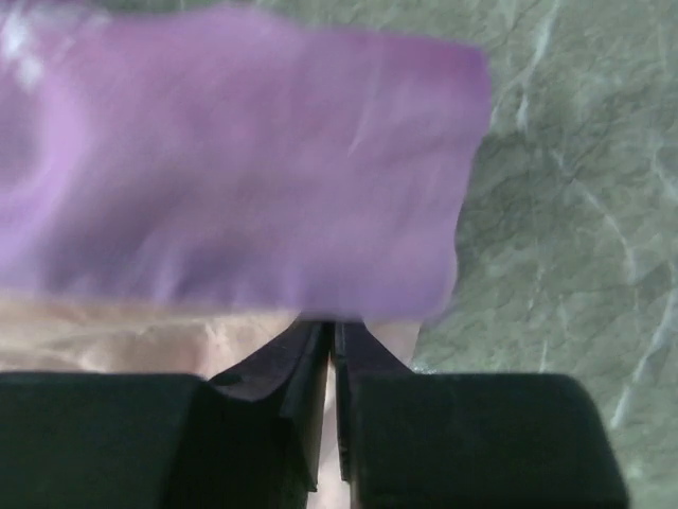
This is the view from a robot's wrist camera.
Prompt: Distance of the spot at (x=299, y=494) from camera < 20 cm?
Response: yes

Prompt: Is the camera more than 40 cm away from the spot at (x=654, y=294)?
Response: no

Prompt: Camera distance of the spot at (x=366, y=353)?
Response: Maybe 9.0 cm.

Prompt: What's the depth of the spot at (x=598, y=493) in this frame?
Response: 2.9 cm from the camera.

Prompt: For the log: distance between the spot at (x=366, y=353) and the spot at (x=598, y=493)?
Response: About 6.3 cm, straight-line.

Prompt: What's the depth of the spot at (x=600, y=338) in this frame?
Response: I'd say 23.3 cm.

